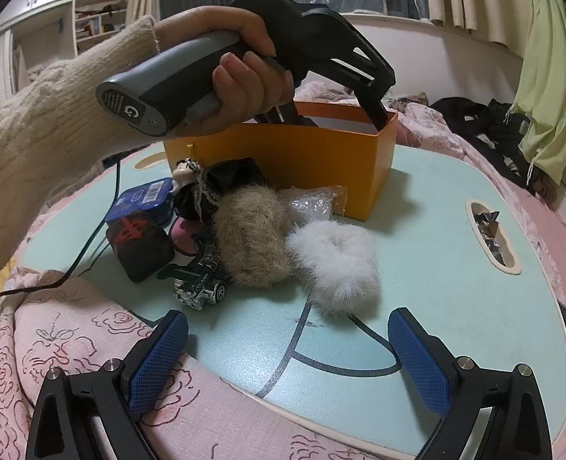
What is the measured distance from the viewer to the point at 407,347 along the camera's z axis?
0.259ft

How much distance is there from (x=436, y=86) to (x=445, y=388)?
136.9 cm

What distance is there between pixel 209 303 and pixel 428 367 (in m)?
0.12

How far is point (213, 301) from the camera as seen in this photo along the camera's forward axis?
0.441 ft

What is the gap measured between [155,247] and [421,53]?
4.558 ft

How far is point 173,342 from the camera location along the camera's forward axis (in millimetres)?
90

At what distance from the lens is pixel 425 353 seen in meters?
0.06

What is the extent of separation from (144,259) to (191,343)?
3.24 inches

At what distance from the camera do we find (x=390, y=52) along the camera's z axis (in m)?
0.95

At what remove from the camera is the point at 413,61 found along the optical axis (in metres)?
0.90

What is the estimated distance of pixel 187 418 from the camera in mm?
64

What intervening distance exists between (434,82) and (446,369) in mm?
1364

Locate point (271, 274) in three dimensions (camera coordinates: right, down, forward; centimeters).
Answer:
(-0.7, 2.6, 13.8)

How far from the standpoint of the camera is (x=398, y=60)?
952 mm

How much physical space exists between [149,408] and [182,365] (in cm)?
3.1

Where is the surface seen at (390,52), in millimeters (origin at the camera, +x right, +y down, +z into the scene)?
(562, -962, 947)

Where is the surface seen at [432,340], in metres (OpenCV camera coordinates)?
(0.054, 0.039, 0.069)

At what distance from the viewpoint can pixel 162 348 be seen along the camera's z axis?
8.0 cm
